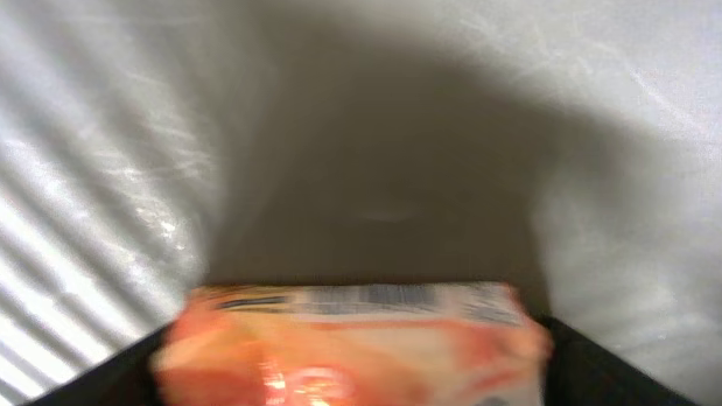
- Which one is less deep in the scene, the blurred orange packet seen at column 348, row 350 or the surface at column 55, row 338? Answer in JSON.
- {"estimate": "blurred orange packet seen at column 348, row 350"}
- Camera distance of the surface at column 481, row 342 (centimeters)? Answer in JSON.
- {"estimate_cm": 7.2}
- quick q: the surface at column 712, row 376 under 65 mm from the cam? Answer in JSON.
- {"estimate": false}
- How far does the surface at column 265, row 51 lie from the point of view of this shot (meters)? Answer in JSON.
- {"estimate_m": 0.068}
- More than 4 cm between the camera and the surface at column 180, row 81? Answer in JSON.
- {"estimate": true}
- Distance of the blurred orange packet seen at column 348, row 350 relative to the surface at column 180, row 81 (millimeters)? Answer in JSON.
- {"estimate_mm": 59}
